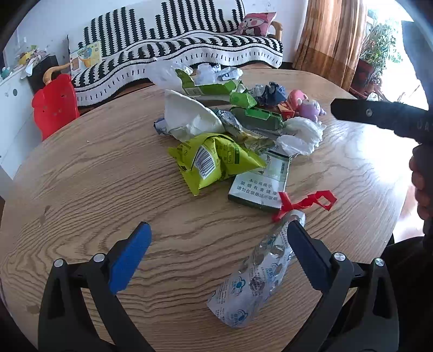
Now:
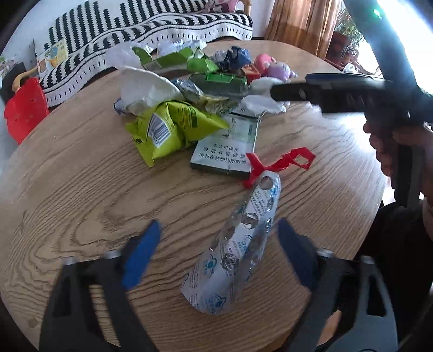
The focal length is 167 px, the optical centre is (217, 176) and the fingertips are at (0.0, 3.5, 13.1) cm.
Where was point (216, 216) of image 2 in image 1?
[246, 243]
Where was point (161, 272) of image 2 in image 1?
[190, 287]
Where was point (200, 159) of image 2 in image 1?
[237, 192]
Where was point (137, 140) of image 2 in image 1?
[182, 167]
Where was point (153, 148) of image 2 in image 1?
[199, 179]
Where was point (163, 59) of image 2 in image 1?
[207, 87]
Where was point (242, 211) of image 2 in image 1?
[271, 243]
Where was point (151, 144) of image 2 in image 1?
[197, 175]
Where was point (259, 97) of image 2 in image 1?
[293, 137]
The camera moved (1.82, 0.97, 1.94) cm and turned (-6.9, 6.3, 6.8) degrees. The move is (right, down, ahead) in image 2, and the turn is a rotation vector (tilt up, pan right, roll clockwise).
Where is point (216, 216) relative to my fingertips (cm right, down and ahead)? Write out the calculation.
In image 1: (246, 243)
Lens distortion: too large to triangulate
Estimated depth ≈ 13.9 cm
Right of the camera = (x - centre x) · depth / focal length = (216 - 217) · 13.9 / 167 = -0.1 cm
Down from the camera = (y - centre y) · depth / focal length = (216 - 176) · 13.9 / 167 = 3.3 cm
Offset = (right, down, depth) - fingertips = (-0.1, 3.3, 13.9) - (0.0, 3.5, 13.1) = (-0.1, -0.2, 0.8) cm
Between the fingers? maybe
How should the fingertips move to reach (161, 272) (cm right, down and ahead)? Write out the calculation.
In image 1: (190, 287)
Lens distortion: too large to triangulate
Estimated depth ≈ 11.3 cm
Right of the camera ≈ -4.5 cm
Down from the camera ≈ 7.7 cm
Offset = (right, down, depth) - fingertips = (-4.5, 7.7, 11.3) - (0.0, 3.5, 13.1) = (-4.5, 4.2, -1.8) cm
Between the fingers? no
